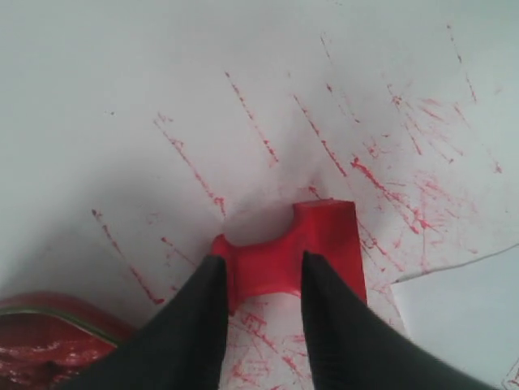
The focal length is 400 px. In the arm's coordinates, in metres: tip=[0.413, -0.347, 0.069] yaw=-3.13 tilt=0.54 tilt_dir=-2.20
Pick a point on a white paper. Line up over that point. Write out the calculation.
White paper: at (460, 312)
Going straight down, the gripper lands at: (240, 270)
Gap right in the image ≈ 0.110 m
Gap up in the image ≈ -0.026 m
Image right, in the arm's axes = (cos(yaw), sin(yaw)) = (cos(-3.13), sin(-3.13)) = (-1.000, -0.012)
Image up, in the arm's axes = (-sin(yaw), cos(yaw)) = (0.012, -1.000)
Move = gap right * image right + gap up * image up = 0.110 * (-1.000, -0.012) + (-0.026) * (0.012, -1.000) = (-0.110, 0.025) m
New position = tip + move = (0.413, -0.347) + (-0.110, 0.025) = (0.303, -0.322) m
Distance to move = sqrt((-0.110)^2 + 0.025^2) = 0.113 m
Already lined up (within 0.02 m)? 0.113 >= 0.02, so no
